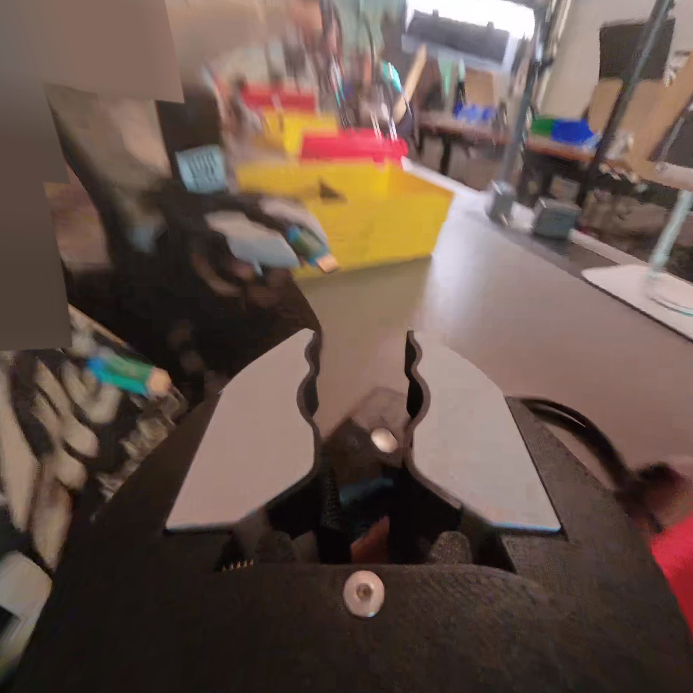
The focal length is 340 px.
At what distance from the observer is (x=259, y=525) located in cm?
6.4

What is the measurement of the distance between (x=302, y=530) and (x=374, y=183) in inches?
27.24

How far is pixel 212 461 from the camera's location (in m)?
0.07

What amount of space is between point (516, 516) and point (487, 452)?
1.5 cm

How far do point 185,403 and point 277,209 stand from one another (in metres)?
0.18

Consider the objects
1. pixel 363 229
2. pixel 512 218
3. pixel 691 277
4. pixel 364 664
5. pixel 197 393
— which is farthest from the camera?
pixel 691 277

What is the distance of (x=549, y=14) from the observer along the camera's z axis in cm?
72.1

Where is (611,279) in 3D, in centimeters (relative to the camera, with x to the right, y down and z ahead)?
(42.8, -10.6, 53.5)

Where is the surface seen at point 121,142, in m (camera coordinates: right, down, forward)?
(-0.154, -0.139, 0.251)

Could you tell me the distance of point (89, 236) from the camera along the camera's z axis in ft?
1.15

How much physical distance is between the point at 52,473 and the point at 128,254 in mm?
194

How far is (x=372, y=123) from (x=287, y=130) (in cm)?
31.7

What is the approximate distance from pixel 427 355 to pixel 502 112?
3.44m

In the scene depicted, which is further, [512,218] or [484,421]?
[512,218]

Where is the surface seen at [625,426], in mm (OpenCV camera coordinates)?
(257, 75, 300)

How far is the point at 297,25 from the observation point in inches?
117.49

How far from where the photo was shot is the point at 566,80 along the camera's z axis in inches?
177.53

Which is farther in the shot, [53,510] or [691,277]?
[691,277]

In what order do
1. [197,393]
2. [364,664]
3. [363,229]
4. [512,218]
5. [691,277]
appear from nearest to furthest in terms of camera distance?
[364,664] < [197,393] < [363,229] < [512,218] < [691,277]

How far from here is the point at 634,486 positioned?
24.6 cm

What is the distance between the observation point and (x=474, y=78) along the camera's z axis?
2.54 m

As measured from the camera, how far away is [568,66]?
14.671 feet

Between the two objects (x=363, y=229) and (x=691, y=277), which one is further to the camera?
(x=691, y=277)
